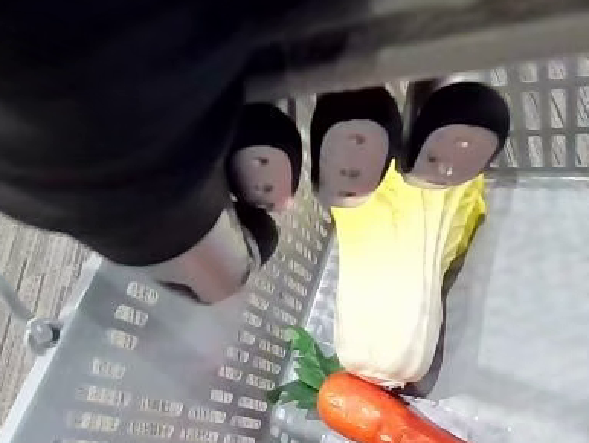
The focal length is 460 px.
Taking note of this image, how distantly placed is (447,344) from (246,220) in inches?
10.04

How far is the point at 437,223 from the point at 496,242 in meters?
0.055

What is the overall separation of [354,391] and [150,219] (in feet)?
0.873

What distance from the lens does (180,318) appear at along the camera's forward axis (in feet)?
0.821

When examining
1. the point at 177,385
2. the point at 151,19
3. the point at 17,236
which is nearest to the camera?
the point at 151,19

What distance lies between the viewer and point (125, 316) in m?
0.218

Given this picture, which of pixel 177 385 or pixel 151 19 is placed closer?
pixel 151 19

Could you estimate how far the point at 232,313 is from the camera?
305 mm

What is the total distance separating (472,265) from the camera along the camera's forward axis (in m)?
0.333

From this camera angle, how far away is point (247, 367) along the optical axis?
32.5 centimetres

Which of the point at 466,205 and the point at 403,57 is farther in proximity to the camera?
the point at 466,205

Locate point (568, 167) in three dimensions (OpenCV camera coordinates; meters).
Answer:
(0.186, -0.037, 0.331)

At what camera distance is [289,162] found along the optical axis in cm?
9.1

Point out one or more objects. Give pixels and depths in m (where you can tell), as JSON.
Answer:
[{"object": "carrot", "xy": [421, 440], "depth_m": 0.283}, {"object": "cabbage", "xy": [400, 278]}]

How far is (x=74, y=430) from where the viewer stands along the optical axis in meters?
0.202

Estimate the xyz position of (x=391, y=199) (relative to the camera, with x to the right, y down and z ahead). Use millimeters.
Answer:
(65, -15, 317)

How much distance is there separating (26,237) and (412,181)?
1156 millimetres

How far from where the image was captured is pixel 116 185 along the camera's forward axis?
2.49 inches
